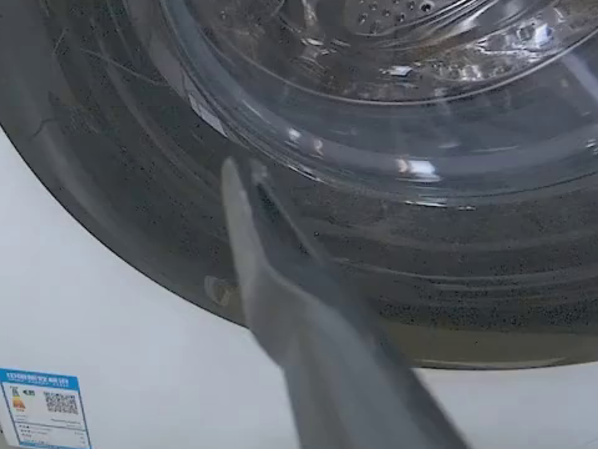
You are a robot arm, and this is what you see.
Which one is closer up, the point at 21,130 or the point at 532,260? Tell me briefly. The point at 21,130 is closer to the camera.
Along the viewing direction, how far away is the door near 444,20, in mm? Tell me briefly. 358 mm, roughly.
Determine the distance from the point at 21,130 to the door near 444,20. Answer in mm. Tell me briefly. Approximately 238 mm.
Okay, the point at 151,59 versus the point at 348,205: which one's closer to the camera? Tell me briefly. That's the point at 151,59.
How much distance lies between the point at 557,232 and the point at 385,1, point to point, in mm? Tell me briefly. About 159 mm.
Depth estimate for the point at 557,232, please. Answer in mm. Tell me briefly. The depth is 389 mm.
